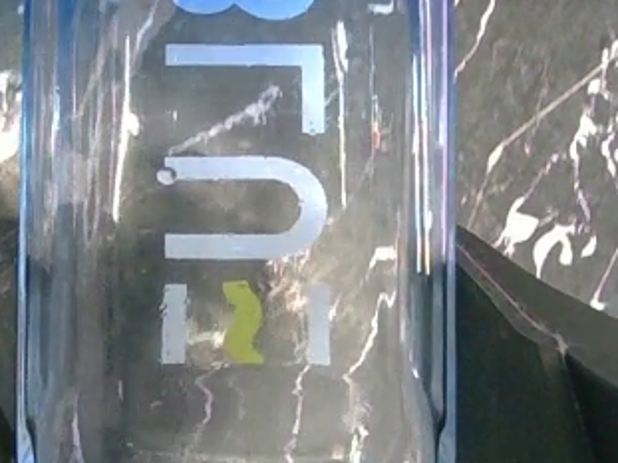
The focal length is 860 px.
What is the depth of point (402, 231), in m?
0.119
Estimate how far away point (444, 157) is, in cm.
12.1
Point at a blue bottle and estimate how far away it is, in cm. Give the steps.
Location: (235, 376)
Endpoints: (26, 110), (450, 110)
Size in the image = 450 − 26 = 424 px
Actual size ≈ 5.9 cm
Distance from the camera = focal length × actual size / size in the image = 860 × 5.9 / 424 = 12.0 cm
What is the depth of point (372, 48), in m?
0.120
